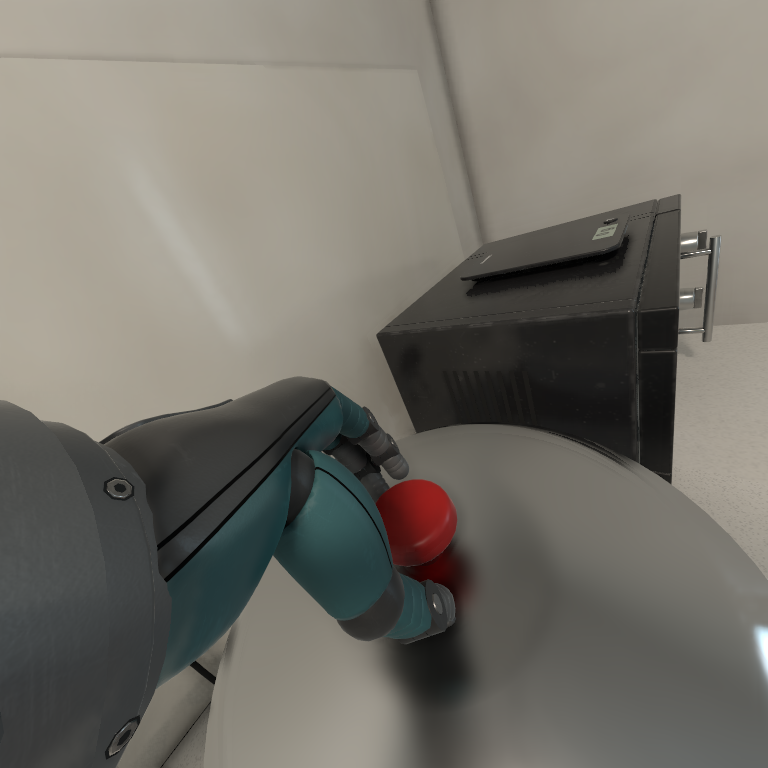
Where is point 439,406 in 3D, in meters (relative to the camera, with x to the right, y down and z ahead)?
(0.089, 0.036, 0.526)

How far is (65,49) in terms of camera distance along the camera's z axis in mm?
299

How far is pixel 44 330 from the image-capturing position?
0.956 feet

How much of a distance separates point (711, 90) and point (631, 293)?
59.9cm

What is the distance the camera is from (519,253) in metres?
0.535

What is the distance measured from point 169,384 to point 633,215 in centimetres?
73.1

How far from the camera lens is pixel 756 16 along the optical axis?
51.8 cm

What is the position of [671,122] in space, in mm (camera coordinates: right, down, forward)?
(548, -499, 628)

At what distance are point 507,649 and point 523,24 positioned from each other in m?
1.011

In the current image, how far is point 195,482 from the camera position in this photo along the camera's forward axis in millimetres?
59

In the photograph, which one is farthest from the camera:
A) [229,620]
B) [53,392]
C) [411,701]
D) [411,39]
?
[411,39]

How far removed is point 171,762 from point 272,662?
393mm

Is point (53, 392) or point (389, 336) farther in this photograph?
point (389, 336)

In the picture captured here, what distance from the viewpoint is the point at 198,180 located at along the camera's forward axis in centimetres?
38.1

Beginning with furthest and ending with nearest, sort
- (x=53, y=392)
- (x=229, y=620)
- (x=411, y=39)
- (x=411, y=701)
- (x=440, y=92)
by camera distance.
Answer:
(x=440, y=92) > (x=411, y=39) > (x=53, y=392) > (x=411, y=701) > (x=229, y=620)

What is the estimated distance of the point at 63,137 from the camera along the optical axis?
29.7 centimetres

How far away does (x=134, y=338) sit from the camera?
34.0 cm

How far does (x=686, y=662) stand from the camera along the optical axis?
0.117 meters

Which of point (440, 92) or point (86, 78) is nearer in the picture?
point (86, 78)

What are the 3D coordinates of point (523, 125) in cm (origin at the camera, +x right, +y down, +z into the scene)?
(31.8, -59.0, 75.2)

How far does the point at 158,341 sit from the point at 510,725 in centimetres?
41.0

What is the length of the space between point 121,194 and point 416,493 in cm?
40.5

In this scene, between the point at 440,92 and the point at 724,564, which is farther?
the point at 440,92
